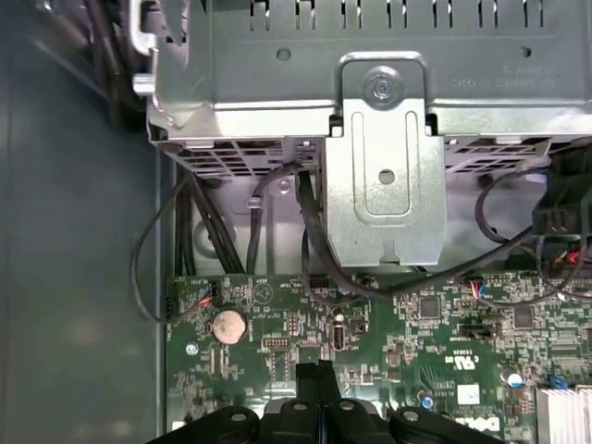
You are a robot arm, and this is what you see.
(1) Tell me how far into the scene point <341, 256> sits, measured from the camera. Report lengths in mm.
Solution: ~146 mm
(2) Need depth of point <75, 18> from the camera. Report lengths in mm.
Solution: ~138 mm
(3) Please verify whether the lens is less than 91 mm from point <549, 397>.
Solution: nope
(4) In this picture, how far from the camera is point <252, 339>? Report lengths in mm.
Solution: ~225 mm
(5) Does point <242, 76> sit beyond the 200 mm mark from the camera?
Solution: nope
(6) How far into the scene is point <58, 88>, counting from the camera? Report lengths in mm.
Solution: ~134 mm
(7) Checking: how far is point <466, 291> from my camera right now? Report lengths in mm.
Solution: ~226 mm
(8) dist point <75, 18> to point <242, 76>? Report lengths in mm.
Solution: ~66 mm
